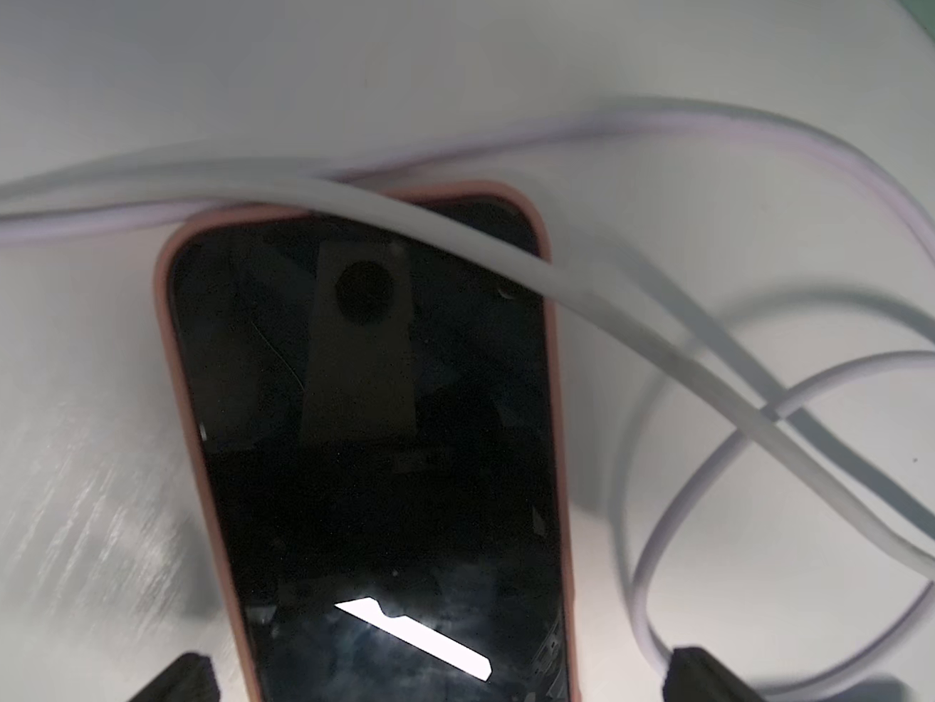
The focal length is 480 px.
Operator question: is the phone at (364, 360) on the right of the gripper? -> nope
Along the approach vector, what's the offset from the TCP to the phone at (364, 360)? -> Roughly 28 mm.
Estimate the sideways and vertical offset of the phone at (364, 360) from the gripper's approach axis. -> 16 mm left / 47 mm up.
